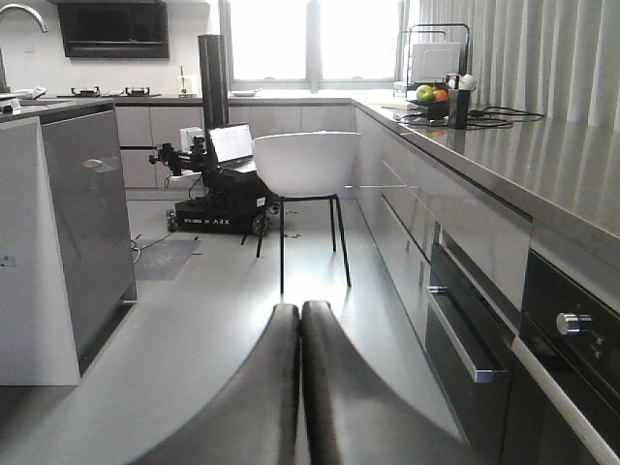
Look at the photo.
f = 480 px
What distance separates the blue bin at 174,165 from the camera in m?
The camera can't see the blue bin from here.

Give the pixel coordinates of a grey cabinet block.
88,222

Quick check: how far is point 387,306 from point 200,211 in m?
1.53 m.

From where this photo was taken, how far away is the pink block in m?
I can't spot any pink block.

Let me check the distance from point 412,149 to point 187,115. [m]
2.62 m.

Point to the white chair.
305,164

